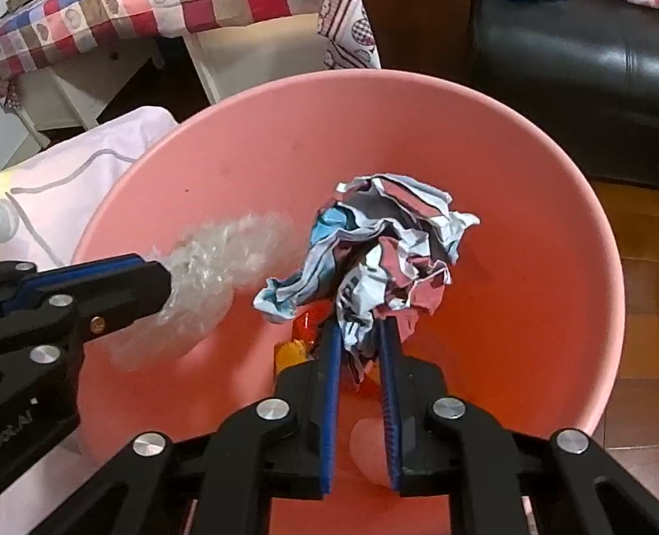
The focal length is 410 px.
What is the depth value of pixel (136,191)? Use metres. 0.18 metres or so.
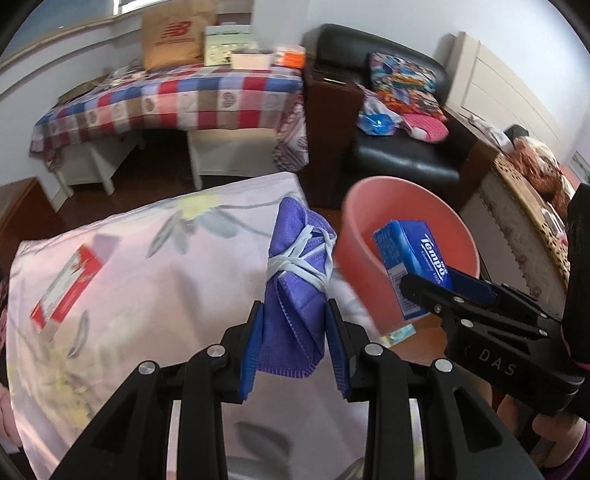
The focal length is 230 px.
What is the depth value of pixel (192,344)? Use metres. 0.20 metres or so.
